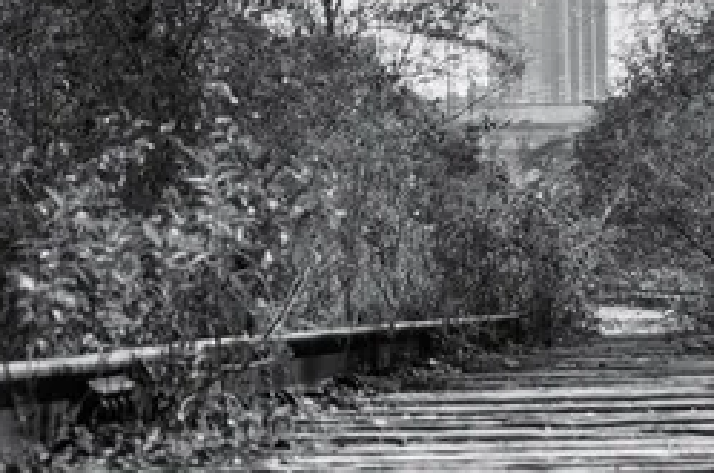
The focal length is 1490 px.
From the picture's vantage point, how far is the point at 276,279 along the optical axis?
28.9 ft

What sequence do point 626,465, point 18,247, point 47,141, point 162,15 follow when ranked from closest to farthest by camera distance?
point 626,465 < point 18,247 < point 47,141 < point 162,15

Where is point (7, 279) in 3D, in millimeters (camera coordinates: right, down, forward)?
(-1410, 176, 6147)

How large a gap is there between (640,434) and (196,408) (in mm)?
1751

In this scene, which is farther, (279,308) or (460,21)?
(460,21)

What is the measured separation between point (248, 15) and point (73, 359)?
10.4m

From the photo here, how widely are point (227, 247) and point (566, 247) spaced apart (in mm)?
12631

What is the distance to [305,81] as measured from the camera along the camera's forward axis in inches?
564

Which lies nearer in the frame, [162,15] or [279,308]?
[279,308]

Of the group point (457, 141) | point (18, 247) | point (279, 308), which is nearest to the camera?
point (18, 247)

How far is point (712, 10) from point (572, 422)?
19097mm

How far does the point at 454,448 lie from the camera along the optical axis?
18.0 feet

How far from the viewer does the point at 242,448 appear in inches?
218

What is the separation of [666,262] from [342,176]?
16416 mm

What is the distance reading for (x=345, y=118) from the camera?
13166 millimetres

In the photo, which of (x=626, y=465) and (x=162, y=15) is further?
(x=162, y=15)

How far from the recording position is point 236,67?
12.6 meters

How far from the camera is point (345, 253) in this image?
37.2ft

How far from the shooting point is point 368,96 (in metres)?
15.1

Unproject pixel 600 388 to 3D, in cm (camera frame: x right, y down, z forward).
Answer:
(130, 81, 787)

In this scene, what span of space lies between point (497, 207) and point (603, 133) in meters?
25.6

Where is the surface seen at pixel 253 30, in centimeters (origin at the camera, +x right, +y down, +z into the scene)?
(-97, -195, 1423)

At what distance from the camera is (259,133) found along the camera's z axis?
12.3m
